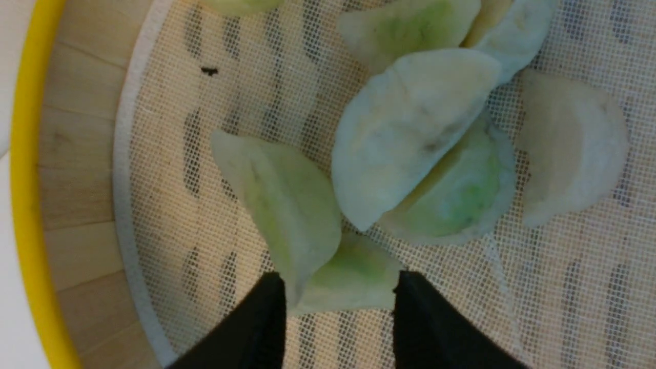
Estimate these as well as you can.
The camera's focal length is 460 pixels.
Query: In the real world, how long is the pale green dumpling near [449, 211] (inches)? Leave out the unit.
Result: 1.6
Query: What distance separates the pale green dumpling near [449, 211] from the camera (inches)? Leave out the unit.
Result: 5.3
